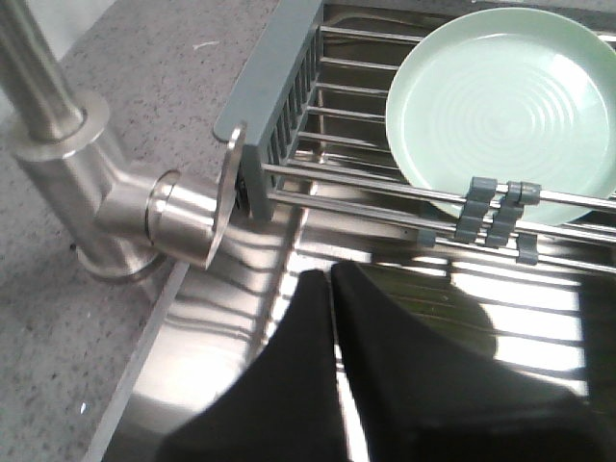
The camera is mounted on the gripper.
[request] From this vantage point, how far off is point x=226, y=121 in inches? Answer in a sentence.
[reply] Its depth is about 11.9 inches.
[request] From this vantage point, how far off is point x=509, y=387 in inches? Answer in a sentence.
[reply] Its depth is about 2.2 inches.
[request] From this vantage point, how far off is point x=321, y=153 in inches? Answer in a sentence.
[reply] Its depth is about 17.0 inches.
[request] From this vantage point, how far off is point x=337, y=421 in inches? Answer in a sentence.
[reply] Its depth is about 2.8 inches.
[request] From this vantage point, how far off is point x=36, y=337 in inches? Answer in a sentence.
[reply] Its depth is about 9.4 inches.
